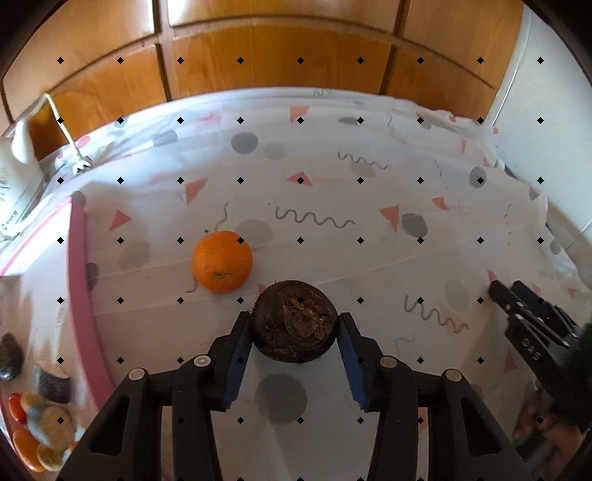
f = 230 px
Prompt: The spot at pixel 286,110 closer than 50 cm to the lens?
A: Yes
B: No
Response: A

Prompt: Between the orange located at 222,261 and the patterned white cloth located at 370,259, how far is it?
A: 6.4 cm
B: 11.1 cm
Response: B

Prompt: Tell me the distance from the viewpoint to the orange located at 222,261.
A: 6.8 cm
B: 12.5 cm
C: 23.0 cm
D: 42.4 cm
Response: B

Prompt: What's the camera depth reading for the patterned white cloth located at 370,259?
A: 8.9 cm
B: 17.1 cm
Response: B

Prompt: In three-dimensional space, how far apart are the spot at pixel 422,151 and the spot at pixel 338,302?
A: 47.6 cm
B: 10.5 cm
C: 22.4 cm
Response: C

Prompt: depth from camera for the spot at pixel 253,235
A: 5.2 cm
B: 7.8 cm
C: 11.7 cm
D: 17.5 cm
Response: D

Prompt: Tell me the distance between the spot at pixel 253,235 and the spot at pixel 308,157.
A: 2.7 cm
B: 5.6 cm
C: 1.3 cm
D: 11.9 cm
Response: D

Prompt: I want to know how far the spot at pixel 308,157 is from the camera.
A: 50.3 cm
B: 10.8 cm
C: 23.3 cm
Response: C

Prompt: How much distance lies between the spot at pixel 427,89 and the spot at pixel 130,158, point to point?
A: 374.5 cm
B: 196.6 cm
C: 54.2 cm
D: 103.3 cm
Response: C

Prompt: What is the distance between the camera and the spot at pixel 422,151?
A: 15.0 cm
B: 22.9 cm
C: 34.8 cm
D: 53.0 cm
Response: B

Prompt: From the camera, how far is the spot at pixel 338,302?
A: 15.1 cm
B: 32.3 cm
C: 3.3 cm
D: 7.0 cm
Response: A

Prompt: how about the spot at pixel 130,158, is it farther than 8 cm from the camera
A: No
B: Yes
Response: B

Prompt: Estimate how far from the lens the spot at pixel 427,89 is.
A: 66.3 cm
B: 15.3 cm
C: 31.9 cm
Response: C

